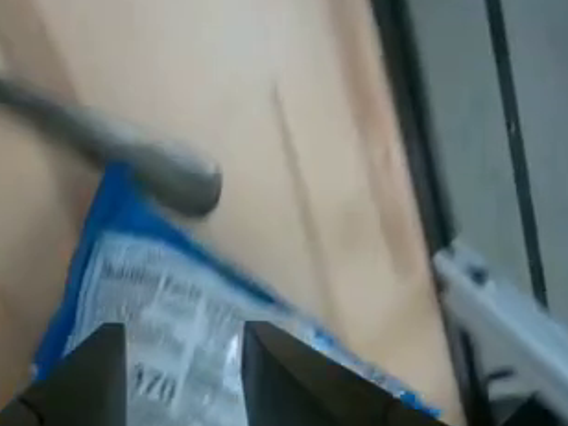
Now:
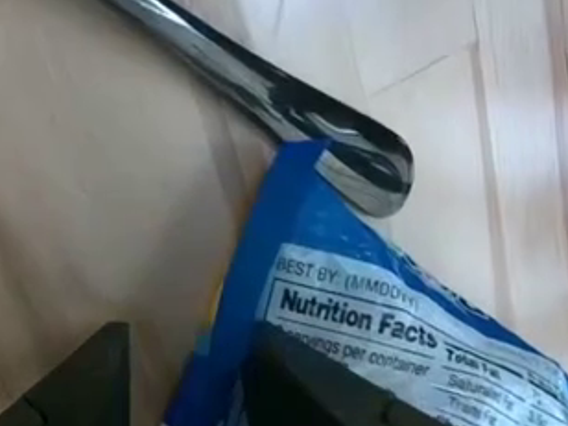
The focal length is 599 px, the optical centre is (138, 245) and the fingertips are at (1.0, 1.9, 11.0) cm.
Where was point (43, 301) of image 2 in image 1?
out of view
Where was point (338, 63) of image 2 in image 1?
[149, 99]
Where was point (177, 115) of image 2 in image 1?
[29, 159]
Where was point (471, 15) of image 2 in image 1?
[269, 66]
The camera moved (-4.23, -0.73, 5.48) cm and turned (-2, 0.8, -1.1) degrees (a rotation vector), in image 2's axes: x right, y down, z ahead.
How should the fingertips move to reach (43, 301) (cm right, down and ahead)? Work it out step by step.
Same point in image 1: out of view, so can't triangulate
Depth by eye ≈ 11.1 cm
Right of the camera = (x − centre x) × depth ÷ focal length = (43 − 138) × 11.1 ÷ 599 = -1.8 cm
Down from the camera = (y − centre y) × depth ÷ focal length = (301 − 245) × 11.1 ÷ 599 = 1.0 cm
From the fingertips = (right, down, depth) − fingertips = (-1.8, 1.0, 11.1) − (1.0, 1.9, 11.0) = (-2.8, -0.9, 0.1) cm
Between the fingers? maybe
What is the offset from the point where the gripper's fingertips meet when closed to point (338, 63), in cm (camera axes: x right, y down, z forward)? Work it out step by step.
Same point in image 1: (149, 99)
Lens distortion: small
With the camera's turn undone = (149, 99) rotated by (2, -0.8, 1.1) degrees = (144, 77)
Parallax in x = 144 − 338 = -194 px
Pixels from centre = 144 − 138 = 6 px
Depth = (focal length × move right − pixels from centre × move ahead) ÷ parallax = (599 × (-4.23) − 6 × 5.48) ÷ (-194) = (-2533.77 − 32.88) ÷ (-194) = -2566.65 ÷ (-194) = 13.2 cm
Right of the camera = (x − centre x) × depth ÷ focal length = (338 − 138) × 13.2 ÷ 599 = 4.4 cm
Down from the camera = (y − centre y) × depth ÷ focal length = (63 − 245) × 13.2 ÷ 599 = -4.0 cm
From the fingertips = (right, down, depth) − fingertips = (4.4, -4.0, 13.2) − (1.0, 1.9, 11.0) = (3.4, -5.9, 2.2) cm
Between the fingers? no
